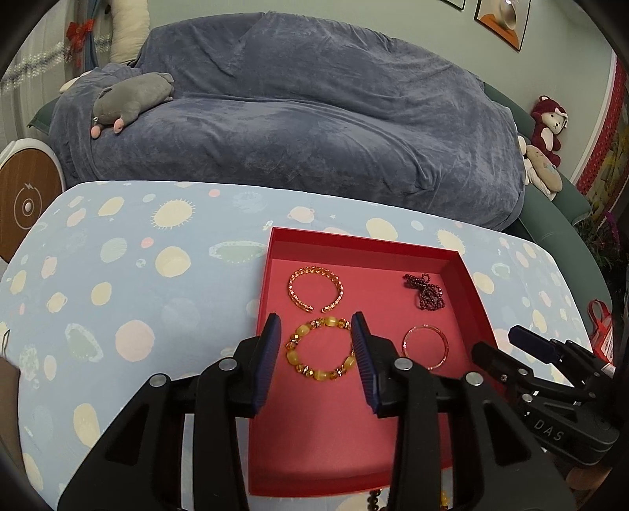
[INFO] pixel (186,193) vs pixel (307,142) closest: Pixel (186,193).
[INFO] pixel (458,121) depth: 929 mm.
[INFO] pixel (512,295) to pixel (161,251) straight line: 546 mm.
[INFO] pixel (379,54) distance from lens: 895 mm.
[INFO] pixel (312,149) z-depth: 715 mm.
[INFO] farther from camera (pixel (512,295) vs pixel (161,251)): Pixel (512,295).
